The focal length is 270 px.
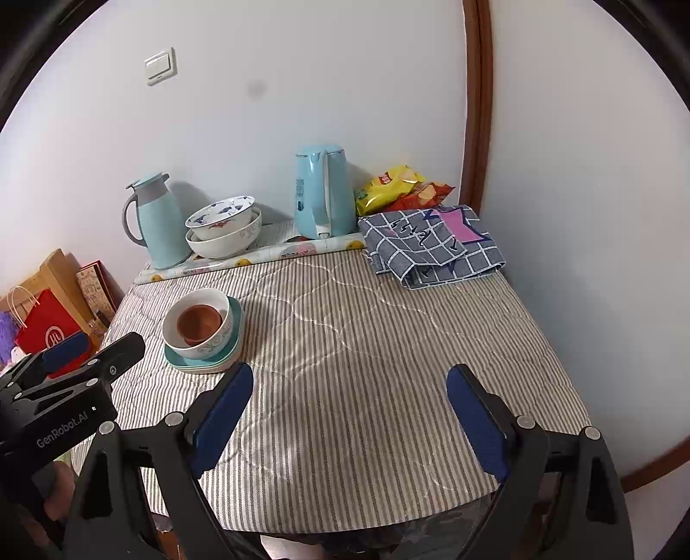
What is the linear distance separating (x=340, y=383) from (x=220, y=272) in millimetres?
382

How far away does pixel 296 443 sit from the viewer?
28.8cm

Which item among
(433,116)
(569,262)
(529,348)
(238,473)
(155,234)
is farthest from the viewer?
(433,116)

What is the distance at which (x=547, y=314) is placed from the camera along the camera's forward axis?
0.492 meters

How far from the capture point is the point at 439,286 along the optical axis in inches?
18.96

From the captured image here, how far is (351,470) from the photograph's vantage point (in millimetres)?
262

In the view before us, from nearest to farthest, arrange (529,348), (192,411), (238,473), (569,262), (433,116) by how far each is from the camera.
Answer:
1. (192,411)
2. (238,473)
3. (529,348)
4. (569,262)
5. (433,116)

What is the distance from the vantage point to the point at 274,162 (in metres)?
0.603

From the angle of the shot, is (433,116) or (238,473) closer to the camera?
(238,473)

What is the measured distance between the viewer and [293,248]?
0.552 meters

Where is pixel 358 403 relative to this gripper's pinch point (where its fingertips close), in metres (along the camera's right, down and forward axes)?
(0.008, 0.108, 0.198)

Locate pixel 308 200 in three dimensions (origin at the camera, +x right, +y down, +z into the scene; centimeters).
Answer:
(-9.0, -19.8, 53.8)

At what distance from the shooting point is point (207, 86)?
427mm

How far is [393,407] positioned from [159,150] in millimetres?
800

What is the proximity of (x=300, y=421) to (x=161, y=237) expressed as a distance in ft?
1.797

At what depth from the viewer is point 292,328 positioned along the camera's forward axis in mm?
426

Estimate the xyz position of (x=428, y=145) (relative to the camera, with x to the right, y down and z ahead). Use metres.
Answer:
(0.213, -0.409, 0.627)

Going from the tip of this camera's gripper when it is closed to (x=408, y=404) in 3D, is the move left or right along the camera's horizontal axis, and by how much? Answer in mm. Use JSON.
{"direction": "right", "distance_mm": 75}

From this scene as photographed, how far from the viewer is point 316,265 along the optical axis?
0.546m

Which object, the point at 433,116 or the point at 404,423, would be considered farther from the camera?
the point at 433,116

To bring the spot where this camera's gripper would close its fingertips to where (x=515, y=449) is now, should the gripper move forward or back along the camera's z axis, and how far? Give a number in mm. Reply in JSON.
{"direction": "back", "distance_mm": 70}

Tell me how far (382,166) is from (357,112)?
0.168 meters

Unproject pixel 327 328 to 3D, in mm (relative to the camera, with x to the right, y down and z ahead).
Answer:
(-37, 55, 425)

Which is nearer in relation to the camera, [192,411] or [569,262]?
[192,411]

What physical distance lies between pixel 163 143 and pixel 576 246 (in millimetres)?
994

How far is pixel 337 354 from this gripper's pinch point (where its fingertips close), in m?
0.262

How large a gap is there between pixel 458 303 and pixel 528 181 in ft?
1.161
